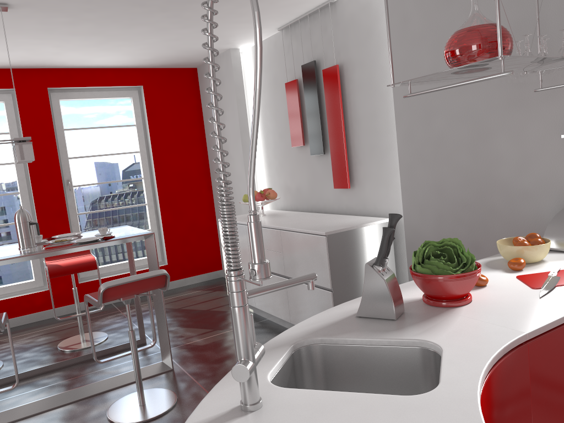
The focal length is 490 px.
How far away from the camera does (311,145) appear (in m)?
4.38

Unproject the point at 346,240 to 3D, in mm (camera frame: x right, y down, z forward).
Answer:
(452, 202, 3413)

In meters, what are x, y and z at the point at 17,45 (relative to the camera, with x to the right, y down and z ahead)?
(-2.25, -1.41, 4.16)

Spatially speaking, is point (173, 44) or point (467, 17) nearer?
point (467, 17)

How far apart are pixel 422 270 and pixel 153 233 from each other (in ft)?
7.37

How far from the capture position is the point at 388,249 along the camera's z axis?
1.53 meters

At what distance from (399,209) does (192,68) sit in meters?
3.44

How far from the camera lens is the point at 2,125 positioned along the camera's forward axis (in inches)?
197

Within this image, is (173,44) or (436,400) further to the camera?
(173,44)

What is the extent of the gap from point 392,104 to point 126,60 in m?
3.04

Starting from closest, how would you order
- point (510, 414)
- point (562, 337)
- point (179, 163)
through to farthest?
point (510, 414)
point (562, 337)
point (179, 163)

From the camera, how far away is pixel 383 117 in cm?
363

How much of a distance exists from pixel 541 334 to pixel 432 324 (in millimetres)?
290

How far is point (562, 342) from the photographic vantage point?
4.57 feet

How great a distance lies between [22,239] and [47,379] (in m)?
1.09

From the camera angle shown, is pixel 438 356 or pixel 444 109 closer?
pixel 438 356

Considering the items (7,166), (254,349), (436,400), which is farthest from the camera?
(7,166)

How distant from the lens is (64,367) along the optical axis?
3762mm

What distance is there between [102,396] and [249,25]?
10.5ft

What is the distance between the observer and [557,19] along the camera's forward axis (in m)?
2.27

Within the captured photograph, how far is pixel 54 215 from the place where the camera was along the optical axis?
5.17 metres

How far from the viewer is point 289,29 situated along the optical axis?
4403 millimetres

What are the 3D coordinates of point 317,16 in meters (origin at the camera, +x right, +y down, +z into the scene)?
(0.30, -1.64, 4.12)
